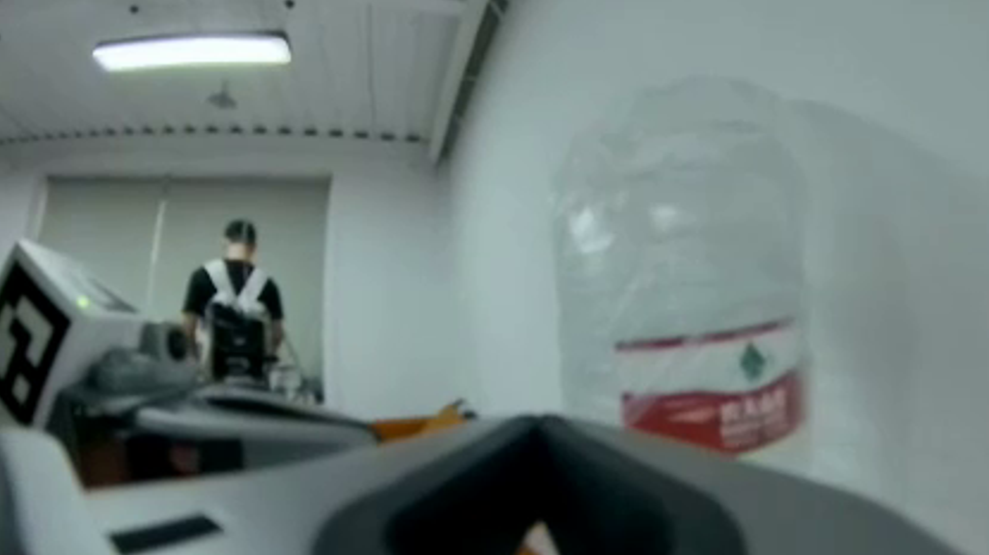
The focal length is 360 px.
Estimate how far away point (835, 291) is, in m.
0.320
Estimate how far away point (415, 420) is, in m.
2.220
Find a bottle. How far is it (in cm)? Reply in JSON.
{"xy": [697, 275], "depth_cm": 25.7}
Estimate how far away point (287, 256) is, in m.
2.839
